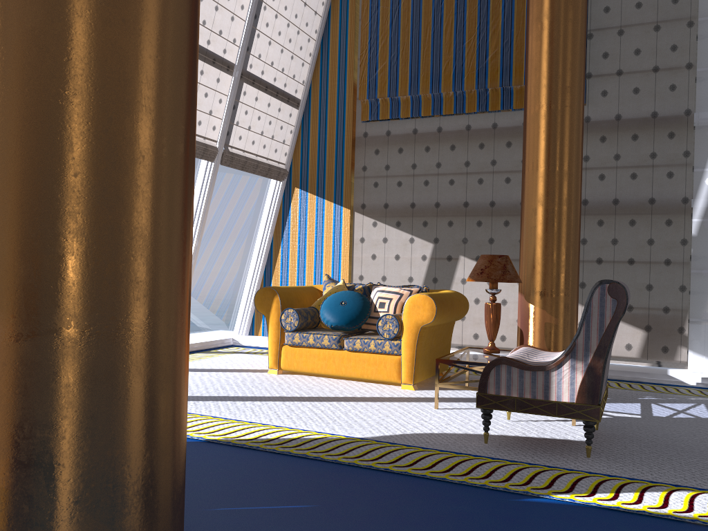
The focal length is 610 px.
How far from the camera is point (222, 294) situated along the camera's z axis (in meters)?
32.3

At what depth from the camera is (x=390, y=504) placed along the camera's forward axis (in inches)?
103

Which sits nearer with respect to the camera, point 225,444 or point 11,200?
point 11,200

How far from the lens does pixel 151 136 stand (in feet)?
3.90

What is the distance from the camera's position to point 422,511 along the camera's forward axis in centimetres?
255

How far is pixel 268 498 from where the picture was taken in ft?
8.70

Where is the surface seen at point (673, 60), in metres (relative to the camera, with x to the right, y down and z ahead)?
(3.16, -2.19, 6.34)

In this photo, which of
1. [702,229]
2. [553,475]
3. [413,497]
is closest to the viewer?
[413,497]

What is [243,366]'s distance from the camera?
6137 millimetres

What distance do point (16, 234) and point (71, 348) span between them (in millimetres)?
222

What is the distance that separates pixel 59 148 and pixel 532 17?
4952mm

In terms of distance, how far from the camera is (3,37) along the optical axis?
107 centimetres

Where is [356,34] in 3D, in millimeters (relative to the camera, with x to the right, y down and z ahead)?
(-139, -3023, 7818)

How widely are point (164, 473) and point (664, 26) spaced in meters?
6.88

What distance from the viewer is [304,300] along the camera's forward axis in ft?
20.0

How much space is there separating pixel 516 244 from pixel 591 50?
2238mm

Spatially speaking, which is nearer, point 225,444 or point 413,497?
point 413,497

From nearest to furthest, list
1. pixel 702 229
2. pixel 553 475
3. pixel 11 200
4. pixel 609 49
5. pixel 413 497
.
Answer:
pixel 11 200 → pixel 413 497 → pixel 553 475 → pixel 702 229 → pixel 609 49

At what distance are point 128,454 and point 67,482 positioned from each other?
112 mm

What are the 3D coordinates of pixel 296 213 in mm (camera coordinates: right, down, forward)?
(-925, -764, 8075)

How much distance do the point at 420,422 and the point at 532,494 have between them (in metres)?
1.34

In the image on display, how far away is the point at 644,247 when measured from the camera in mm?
6423

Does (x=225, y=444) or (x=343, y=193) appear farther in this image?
(x=343, y=193)
